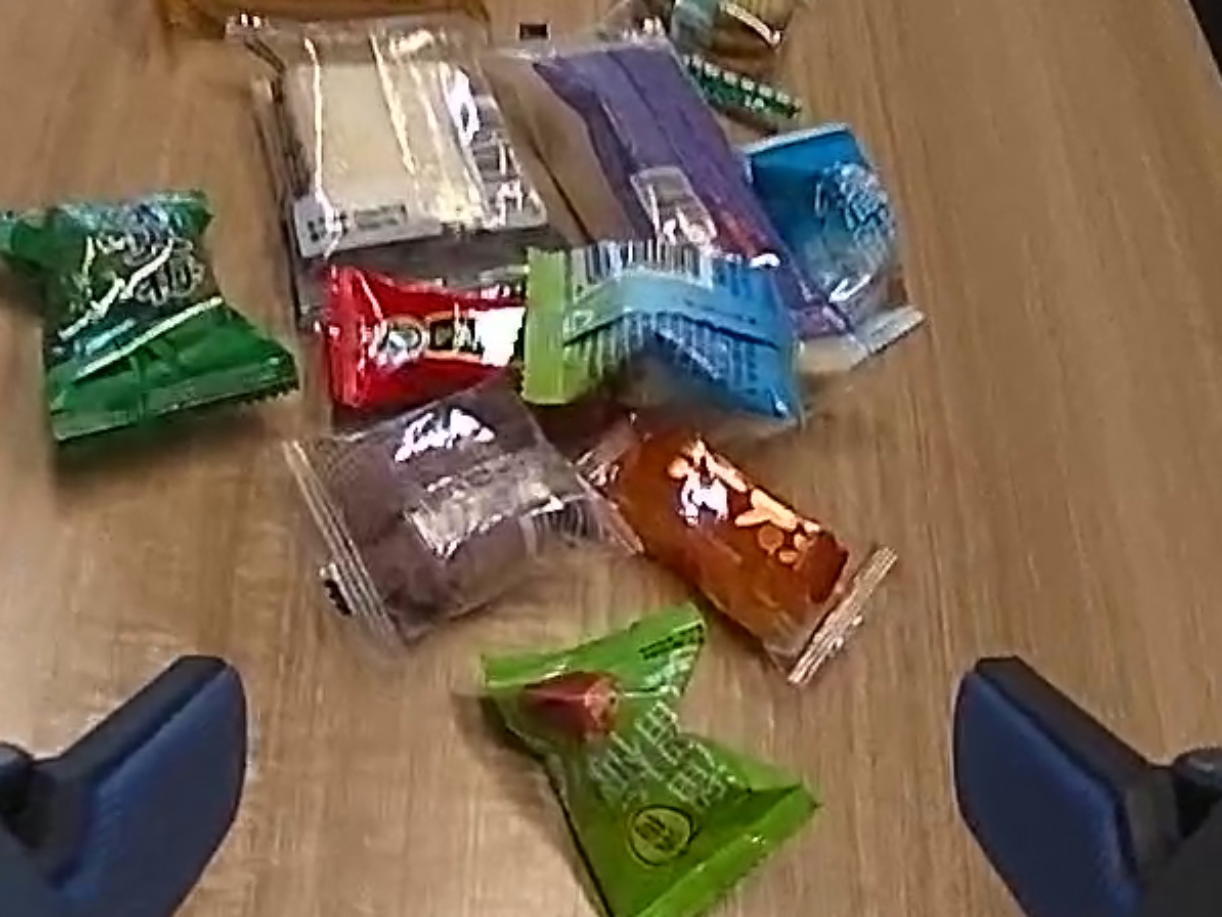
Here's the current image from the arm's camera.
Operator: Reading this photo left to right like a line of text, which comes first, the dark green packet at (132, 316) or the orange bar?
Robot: The dark green packet.
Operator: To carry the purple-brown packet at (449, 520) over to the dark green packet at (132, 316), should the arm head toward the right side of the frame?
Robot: No.
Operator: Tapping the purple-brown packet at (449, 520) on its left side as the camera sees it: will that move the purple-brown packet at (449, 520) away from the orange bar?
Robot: No.
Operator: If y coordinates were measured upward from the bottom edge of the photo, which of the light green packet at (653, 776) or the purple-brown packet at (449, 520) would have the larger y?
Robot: The purple-brown packet.
